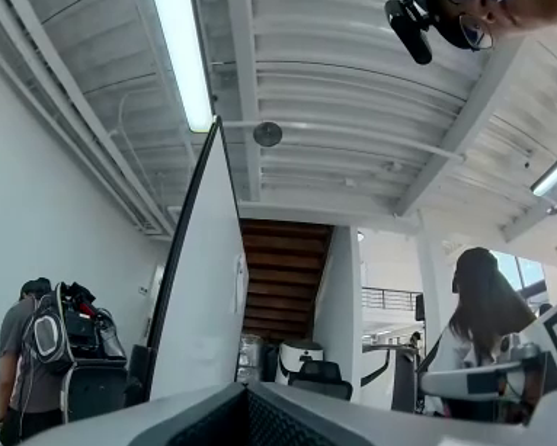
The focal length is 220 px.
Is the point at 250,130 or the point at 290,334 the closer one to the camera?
the point at 250,130

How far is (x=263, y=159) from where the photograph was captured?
7.298 ft

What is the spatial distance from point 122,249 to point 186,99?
2123 millimetres

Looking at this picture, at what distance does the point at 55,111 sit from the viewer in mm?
1277

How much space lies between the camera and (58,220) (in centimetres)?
150.0

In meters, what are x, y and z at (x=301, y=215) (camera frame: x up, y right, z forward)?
(0.083, 0.262, 2.522)

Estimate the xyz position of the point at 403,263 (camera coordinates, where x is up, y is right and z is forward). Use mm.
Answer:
(-884, 3068, 5117)

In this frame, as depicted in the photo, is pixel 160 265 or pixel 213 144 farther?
pixel 160 265

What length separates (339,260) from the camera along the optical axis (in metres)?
2.80

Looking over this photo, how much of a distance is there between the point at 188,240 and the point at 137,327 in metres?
3.18

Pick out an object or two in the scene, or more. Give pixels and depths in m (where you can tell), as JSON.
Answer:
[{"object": "whiteboard", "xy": [211, 273], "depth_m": 0.590}, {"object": "backpack", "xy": [42, 361]}]

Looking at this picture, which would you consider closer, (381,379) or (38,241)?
(38,241)

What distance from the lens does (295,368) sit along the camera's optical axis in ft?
7.55

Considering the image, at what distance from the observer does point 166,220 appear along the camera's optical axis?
270.8 cm

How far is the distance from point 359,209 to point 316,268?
1087 millimetres

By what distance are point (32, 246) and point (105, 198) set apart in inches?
42.21

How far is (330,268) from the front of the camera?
3.07m

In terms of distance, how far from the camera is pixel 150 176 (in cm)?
239.2
